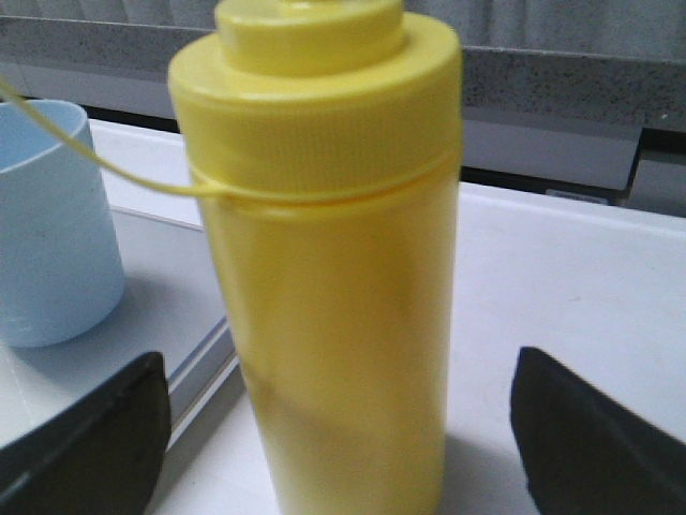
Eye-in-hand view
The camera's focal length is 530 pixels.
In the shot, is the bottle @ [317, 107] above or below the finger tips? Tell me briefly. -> In the shot, the bottle @ [317, 107] is above the finger tips.
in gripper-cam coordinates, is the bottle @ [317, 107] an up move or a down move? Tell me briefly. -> Head up to aim at the bottle.
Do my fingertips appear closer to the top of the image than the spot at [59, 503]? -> Yep.
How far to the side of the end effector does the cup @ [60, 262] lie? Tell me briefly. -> About 0.109 meters left, I think.
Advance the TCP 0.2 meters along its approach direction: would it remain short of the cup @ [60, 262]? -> Nope.
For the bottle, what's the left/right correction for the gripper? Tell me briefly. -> Something like 0.007 meters left.
